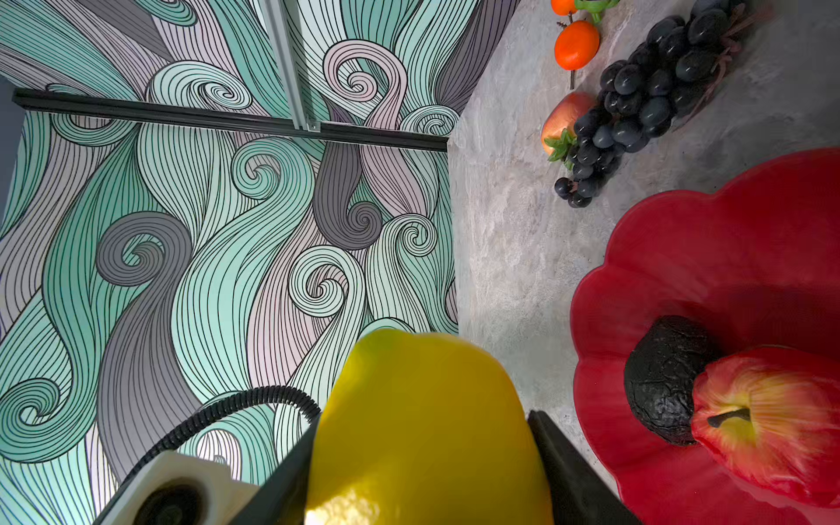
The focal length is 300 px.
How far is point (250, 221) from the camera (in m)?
0.714
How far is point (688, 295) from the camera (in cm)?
22.5
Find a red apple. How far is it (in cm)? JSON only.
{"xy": [773, 423], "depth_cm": 13.3}
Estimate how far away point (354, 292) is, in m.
0.748
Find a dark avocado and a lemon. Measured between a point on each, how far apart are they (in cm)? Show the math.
Dark avocado: at (663, 377), depth ≈ 20.1 cm
Lemon: at (427, 431), depth ≈ 6.5 cm
Gap in the image plane ≈ 16.3 cm
Depth gap = 20.1 - 6.5 = 13.6 cm
Straight-line distance = √(gap in the image plane² + depth gap²) = √(16.3² + 13.6²) = 21.2 cm
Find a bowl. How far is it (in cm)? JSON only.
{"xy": [705, 254], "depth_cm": 20.4}
